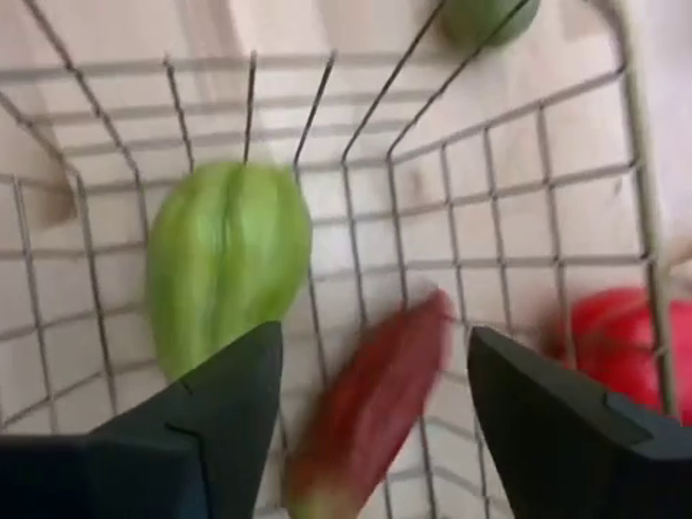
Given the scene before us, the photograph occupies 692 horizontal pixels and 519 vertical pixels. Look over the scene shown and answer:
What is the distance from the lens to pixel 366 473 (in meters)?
0.198

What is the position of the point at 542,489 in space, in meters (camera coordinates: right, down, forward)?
(0.032, 0.038, 0.077)

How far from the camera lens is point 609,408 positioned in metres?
0.066

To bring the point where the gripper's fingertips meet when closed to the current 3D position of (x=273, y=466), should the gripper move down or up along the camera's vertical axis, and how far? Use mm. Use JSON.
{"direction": "down", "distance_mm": 86}

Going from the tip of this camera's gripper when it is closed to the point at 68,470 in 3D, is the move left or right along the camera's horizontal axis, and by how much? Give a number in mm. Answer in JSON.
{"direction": "left", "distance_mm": 30}

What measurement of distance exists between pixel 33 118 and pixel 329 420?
0.195 metres

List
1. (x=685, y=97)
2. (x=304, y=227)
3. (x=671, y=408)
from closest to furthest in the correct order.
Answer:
(x=671, y=408), (x=304, y=227), (x=685, y=97)

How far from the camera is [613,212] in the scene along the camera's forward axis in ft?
0.935

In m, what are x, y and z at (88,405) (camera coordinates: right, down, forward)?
(-0.120, 0.068, 0.214)

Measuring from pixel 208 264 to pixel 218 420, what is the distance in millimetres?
116

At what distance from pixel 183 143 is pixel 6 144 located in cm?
7.7

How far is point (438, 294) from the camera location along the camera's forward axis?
0.800ft

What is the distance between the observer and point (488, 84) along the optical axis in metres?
0.265

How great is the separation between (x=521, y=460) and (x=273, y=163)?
187 mm

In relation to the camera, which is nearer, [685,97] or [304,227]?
[304,227]

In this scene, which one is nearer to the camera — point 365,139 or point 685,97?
point 365,139

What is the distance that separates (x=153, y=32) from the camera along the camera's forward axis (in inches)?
8.72

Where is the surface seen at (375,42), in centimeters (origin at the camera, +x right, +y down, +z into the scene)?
(1.6, -11.6, 24.8)

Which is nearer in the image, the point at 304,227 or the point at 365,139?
the point at 304,227

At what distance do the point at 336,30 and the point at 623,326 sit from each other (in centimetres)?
20.8

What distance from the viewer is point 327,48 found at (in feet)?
0.795

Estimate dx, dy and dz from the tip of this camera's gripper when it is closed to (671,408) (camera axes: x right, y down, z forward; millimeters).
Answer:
(91, 27, 34)

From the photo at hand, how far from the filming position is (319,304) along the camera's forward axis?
0.241m

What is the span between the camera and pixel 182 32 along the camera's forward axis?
0.225m

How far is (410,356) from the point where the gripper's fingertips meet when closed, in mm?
108

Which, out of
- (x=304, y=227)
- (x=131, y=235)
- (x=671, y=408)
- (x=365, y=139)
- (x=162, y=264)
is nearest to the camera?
(x=671, y=408)

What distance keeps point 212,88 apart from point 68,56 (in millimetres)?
65
